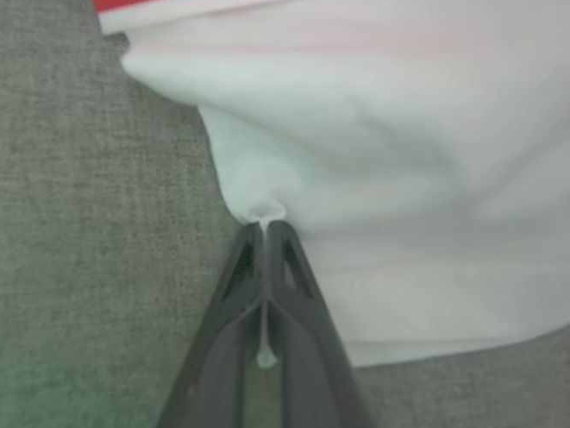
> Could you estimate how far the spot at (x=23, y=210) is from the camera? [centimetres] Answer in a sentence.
The distance from the camera to the spot at (x=23, y=210) is 8.3 centimetres.
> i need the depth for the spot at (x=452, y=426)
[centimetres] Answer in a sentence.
From the viewpoint of this photo, the spot at (x=452, y=426) is 9.7 centimetres away.
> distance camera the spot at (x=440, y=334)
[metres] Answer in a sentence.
In camera coordinates, the spot at (x=440, y=334) has a depth of 0.099 metres.
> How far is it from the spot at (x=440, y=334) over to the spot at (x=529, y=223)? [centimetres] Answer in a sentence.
The actual distance between the spot at (x=440, y=334) and the spot at (x=529, y=223) is close to 3.5 centimetres.
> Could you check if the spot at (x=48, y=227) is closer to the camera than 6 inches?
yep
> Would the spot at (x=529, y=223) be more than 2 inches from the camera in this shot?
yep
